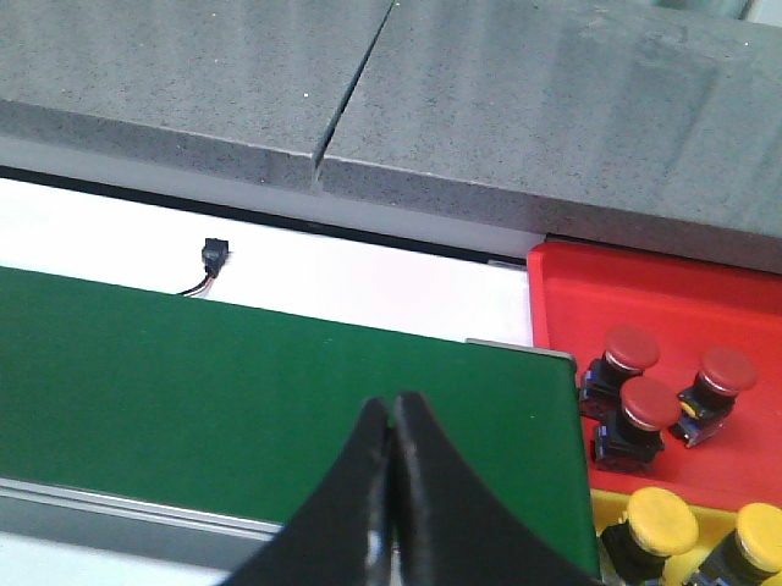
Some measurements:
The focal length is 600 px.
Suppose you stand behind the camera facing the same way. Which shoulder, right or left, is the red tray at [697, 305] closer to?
Right.
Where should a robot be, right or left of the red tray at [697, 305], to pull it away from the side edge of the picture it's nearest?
Left.
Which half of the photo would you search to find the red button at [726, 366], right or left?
Right.
